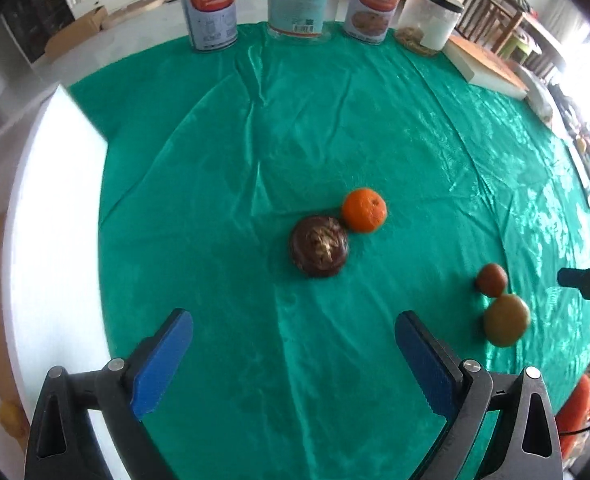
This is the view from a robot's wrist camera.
Can you tell how far the point at <111, 151> is from the camera?
Around 196 mm.
What's nearer the camera in this picture, the point at <252, 452> or the point at <168, 372>?
The point at <168, 372>.
What depth does the camera see the point at <79, 254> at?
Around 141 mm.
